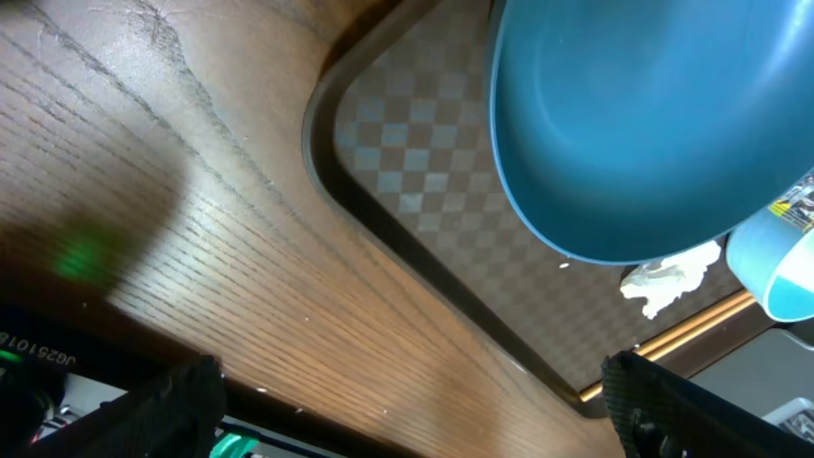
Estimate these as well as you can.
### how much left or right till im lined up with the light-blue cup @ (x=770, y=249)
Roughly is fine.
Close to 9 inches right.

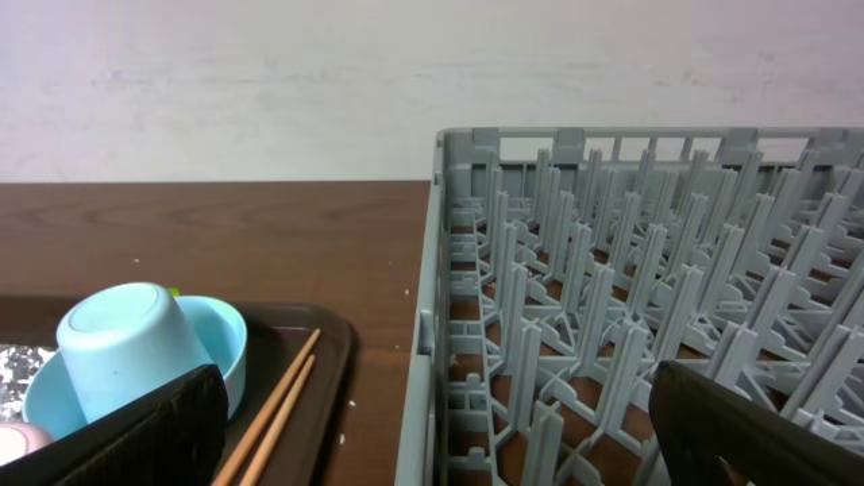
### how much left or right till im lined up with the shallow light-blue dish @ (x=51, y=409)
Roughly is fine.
Close to 9 inches left.

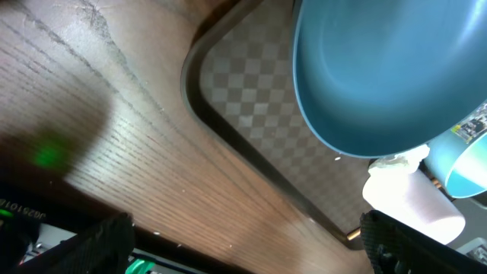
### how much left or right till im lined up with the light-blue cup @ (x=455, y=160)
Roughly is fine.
Close to 9 inches right.

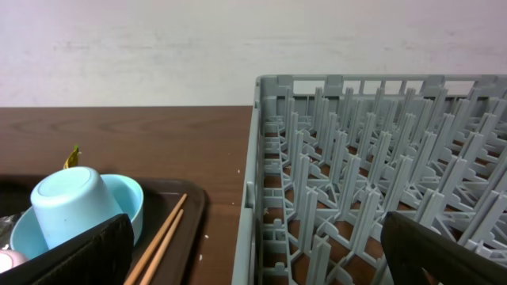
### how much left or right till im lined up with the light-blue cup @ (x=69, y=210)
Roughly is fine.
Close to 6 inches left.

